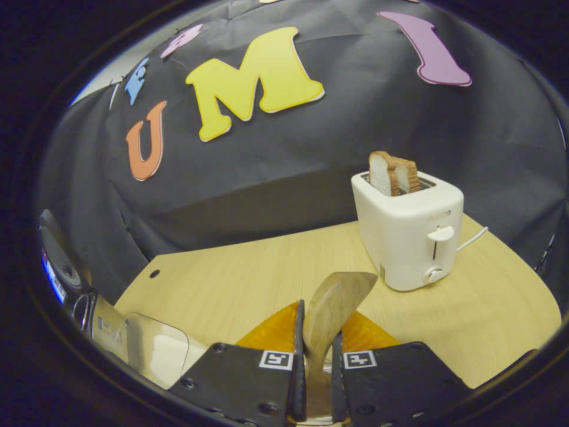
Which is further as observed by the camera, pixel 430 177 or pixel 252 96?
pixel 252 96

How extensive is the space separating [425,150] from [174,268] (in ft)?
2.679

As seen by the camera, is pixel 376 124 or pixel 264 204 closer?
pixel 376 124

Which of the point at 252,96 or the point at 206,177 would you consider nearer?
the point at 252,96

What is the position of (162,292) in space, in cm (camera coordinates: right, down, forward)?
(-37.2, 24.4, 44.7)

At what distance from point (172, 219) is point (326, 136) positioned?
61.2cm

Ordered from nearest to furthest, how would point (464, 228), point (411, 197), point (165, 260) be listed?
1. point (411, 197)
2. point (464, 228)
3. point (165, 260)

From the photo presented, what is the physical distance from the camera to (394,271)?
235 millimetres

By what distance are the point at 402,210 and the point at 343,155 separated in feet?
0.765

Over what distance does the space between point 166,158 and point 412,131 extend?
2.292 feet

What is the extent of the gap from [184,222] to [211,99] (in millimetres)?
465

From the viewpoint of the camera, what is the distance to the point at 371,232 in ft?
0.967

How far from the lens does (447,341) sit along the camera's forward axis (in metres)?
0.124

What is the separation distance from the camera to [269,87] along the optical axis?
1.167 feet

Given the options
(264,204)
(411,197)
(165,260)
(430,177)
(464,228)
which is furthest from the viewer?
(165,260)

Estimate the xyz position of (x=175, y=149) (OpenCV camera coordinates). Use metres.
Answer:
(-0.353, -0.236, 0.524)

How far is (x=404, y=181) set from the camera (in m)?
0.252

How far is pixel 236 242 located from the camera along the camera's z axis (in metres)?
0.619

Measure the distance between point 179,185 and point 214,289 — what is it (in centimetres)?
38.7

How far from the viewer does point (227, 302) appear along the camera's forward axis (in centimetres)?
34.9

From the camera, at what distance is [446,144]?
0.988ft

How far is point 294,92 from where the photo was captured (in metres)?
0.346

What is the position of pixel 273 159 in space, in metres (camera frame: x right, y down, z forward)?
(-0.028, -0.143, 0.440)
